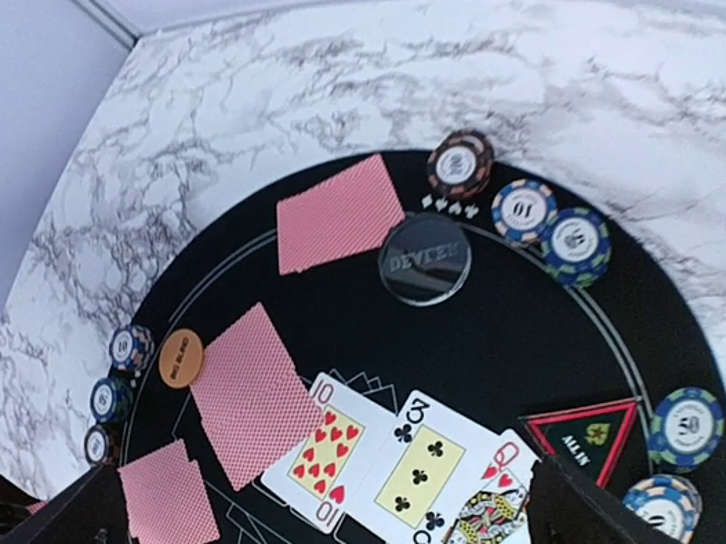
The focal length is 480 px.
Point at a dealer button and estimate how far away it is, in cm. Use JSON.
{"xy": [425, 258], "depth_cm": 29.6}
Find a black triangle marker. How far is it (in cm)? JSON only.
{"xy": [584, 431], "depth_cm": 21.8}
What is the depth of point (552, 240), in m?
0.250
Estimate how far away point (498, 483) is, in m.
0.230
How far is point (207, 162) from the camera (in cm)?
45.2
